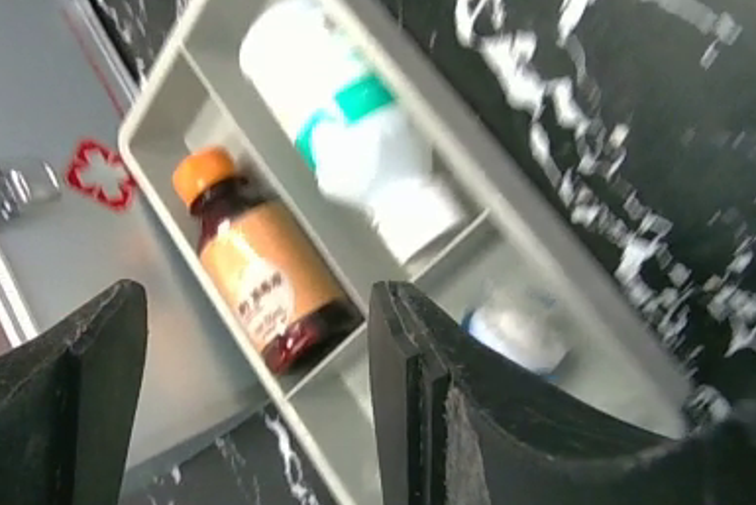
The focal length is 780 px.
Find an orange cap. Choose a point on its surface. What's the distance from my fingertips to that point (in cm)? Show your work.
Where the fingertips would meet: at (255, 297), depth ≈ 14.9 cm
Orange cap: at (207, 168), depth ≈ 33.2 cm
Ahead = object depth - fingertip depth = 33.2 - 14.9 = 18.3 cm
Right of the fingertips ≈ -3.1 cm
Down from the fingertips ≈ -3.5 cm
Total distance = sqrt(ahead^2 + right^2 + down^2) = sqrt(18.3^2 + (-3.1)^2 + (-3.5)^2) = 18.9 cm
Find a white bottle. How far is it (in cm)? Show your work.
Position in the image: (324, 95)
Opposite edges: (264, 14), (432, 246)
Size in pixels = sqrt((432 - 264)^2 + (246 - 14)^2) = 286 px
True size ≈ 10.1 cm
Distance = focal length * true size / size in pixels = 780 * 10.1 / 286 = 27.5 cm
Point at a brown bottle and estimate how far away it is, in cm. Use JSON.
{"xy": [293, 311], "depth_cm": 30.1}
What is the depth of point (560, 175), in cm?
25.8
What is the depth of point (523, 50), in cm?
25.8
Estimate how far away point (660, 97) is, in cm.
23.2
